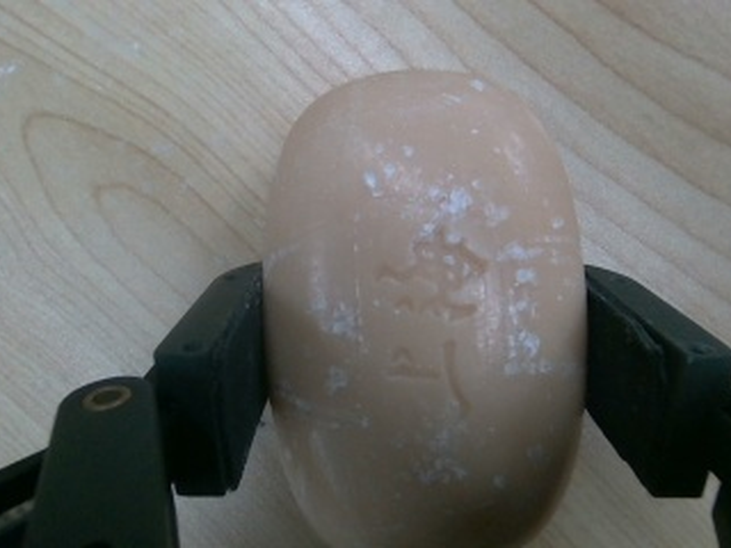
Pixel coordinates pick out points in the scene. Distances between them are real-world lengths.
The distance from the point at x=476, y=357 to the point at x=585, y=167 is 57 mm.
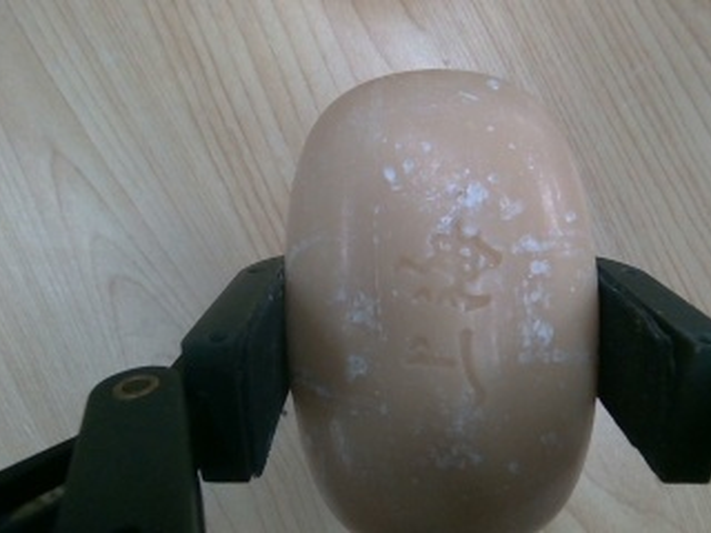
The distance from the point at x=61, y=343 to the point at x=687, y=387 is 180 mm.
